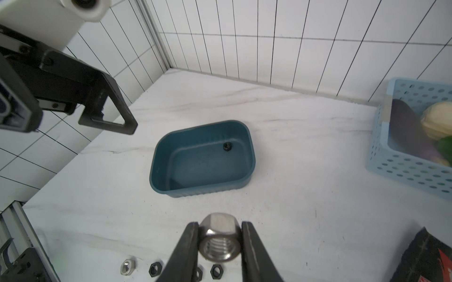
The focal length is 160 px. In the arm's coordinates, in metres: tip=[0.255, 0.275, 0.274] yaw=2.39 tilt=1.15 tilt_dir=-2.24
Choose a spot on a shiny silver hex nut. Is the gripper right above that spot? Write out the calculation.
Shiny silver hex nut: pixel (218, 244)
Spot straight below the gripper: (220, 231)
Error right in the image ≈ -0.001 m
Error up in the image ≈ -0.006 m
Image right, in the arm's axes = (cos(yaw), sin(yaw)) = (cos(2.39), sin(2.39)) = (-0.731, 0.683)
Image up, in the arm's axes = (-sin(yaw), cos(yaw)) = (-0.683, -0.731)
Move = error right × image right + error up × image up = -0.001 × (-0.731, 0.683) + (-0.006) × (-0.683, -0.731) = (0.005, 0.004) m
Goal = tip + move = (0.255, 0.275) + (0.005, 0.004) = (0.260, 0.279) m
Distance to move = √(0.005² + 0.004²) = 0.006 m
Lined up (within 0.02 m)? 0.006 < 0.02, so yes
